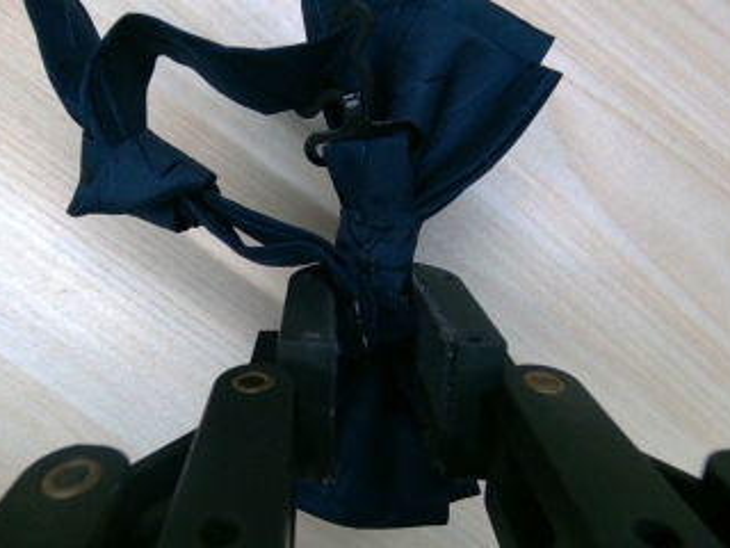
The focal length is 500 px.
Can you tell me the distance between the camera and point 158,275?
13.1 centimetres

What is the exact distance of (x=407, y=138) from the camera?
0.286ft

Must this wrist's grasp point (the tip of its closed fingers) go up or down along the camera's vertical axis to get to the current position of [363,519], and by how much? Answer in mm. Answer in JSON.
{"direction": "down", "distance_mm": 37}

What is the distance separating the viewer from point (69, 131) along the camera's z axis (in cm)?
12.8

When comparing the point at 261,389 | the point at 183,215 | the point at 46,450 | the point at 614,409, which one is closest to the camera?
the point at 261,389

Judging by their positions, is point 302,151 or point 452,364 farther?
point 302,151

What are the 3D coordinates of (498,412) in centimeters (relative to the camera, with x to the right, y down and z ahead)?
(2.0, 2.0, 7.5)

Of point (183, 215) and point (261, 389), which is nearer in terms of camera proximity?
point (261, 389)

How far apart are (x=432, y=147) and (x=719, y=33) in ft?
0.402

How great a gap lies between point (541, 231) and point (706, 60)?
0.072m

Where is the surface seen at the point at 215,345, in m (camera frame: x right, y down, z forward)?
(-0.041, 0.020, 0.133)

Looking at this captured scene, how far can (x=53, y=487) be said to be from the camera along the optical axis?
53 mm

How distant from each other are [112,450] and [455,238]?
0.106 m

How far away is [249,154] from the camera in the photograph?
134 millimetres

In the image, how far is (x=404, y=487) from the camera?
0.088 m

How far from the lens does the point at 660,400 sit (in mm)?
151

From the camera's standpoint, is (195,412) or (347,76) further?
(195,412)

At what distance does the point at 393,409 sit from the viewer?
0.306 feet

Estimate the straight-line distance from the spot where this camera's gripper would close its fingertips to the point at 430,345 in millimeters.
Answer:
31

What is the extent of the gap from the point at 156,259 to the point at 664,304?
14.6cm

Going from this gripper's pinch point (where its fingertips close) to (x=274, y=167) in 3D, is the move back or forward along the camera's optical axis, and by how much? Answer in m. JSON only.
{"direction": "forward", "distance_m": 0.023}

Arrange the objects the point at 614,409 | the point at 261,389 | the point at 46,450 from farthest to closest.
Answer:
the point at 614,409, the point at 46,450, the point at 261,389

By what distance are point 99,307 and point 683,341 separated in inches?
6.56

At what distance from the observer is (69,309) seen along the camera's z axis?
12.7cm

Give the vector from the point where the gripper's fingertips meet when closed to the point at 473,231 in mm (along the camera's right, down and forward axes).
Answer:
(30, -18, 31)

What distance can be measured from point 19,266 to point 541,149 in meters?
0.148

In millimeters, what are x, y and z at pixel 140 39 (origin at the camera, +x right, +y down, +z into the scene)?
(-39, -41, 84)
